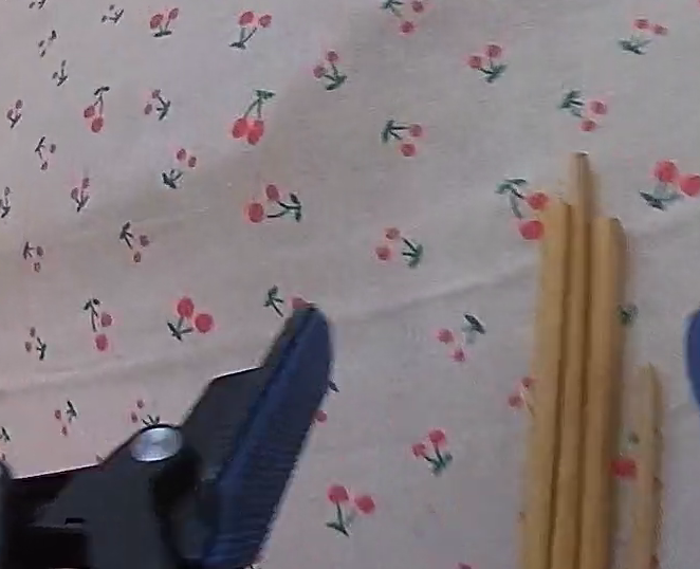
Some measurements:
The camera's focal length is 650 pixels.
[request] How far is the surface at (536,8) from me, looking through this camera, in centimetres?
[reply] 17.9 cm
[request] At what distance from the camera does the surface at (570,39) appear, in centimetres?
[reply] 17.5 cm
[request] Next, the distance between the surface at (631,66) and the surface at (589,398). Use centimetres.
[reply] 9.6 cm
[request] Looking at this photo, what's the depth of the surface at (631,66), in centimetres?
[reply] 16.7 cm
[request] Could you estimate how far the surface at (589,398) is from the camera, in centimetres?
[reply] 15.7 cm
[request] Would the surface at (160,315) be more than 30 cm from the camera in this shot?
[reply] no
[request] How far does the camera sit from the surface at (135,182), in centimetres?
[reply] 21.5 cm
